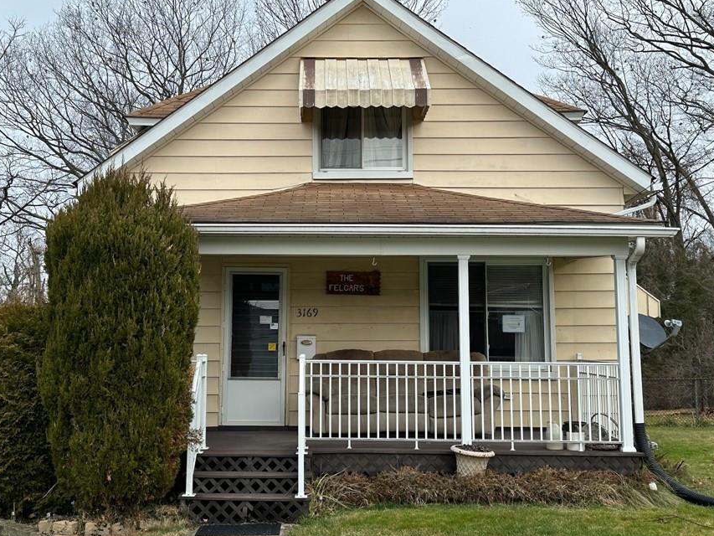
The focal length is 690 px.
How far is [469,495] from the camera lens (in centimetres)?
694

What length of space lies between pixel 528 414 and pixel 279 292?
3.61m

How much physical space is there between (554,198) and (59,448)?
6.82 m

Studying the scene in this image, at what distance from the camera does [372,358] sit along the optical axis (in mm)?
8721

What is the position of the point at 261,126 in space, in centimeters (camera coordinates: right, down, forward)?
(-133, -197, 949)

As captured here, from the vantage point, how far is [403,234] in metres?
7.41

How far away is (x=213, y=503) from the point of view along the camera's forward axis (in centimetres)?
649

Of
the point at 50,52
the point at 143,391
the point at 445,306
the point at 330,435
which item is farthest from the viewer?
the point at 50,52

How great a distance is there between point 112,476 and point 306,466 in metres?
1.97

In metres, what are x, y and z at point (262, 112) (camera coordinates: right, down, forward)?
(-1.32, -2.17, 9.51)

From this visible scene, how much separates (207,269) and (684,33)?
19.8 m

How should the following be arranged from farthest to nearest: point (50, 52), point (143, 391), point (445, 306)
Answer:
point (50, 52), point (445, 306), point (143, 391)

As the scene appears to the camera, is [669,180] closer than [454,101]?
No

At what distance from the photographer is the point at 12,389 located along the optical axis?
21.1 feet

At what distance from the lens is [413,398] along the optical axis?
8.30 m

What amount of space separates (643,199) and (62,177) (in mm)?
18198

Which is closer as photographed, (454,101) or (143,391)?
(143,391)

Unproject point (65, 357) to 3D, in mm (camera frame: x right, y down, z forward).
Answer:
(-2601, 796, 6055)

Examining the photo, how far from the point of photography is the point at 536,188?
948cm

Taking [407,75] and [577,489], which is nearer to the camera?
[577,489]

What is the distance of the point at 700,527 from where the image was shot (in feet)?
20.4

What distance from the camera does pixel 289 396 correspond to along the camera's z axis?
8973 mm

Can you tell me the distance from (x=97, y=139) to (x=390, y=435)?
18.6 metres
